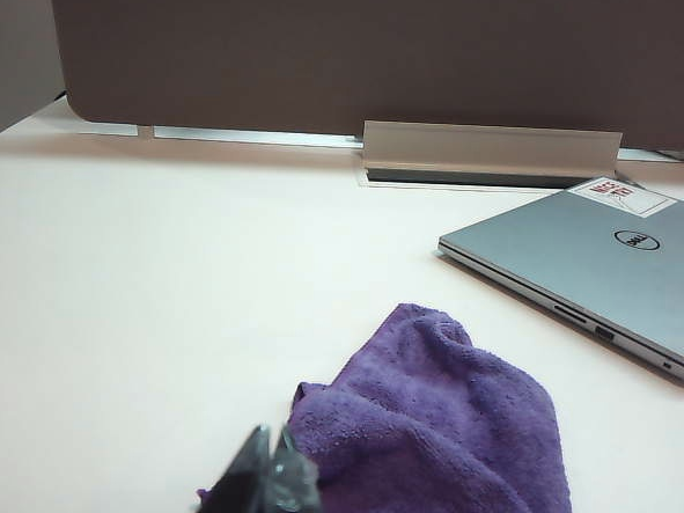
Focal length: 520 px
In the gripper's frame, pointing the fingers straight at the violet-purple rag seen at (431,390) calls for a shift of 2.9 in right and 6.4 in down.
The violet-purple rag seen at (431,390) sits 9.8 in from the gripper's fingertips.
